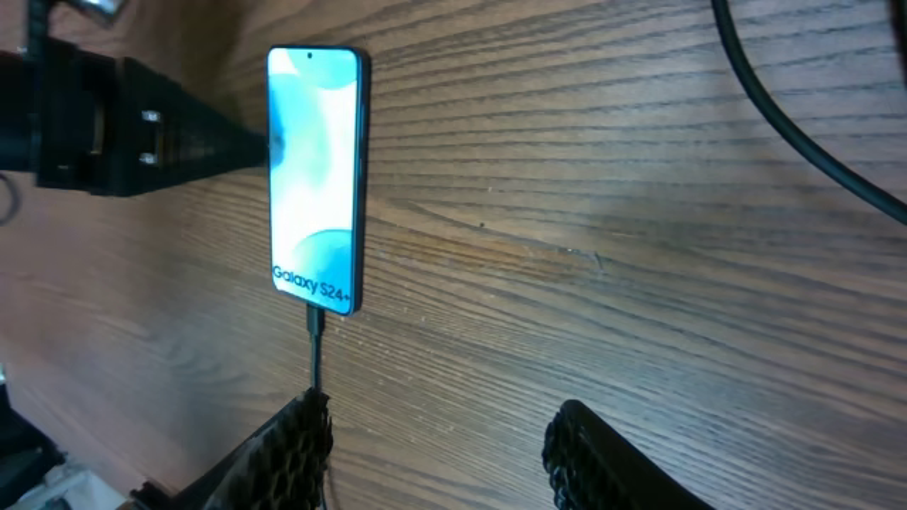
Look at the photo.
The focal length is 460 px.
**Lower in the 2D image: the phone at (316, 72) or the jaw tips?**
The jaw tips are lower in the 2D image.

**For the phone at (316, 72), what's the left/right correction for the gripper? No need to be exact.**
Looks like 8 centimetres to the left.

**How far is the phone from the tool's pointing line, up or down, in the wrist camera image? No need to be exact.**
Estimate: 6 centimetres up.

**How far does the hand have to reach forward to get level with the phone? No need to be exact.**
Approx. 21 centimetres.

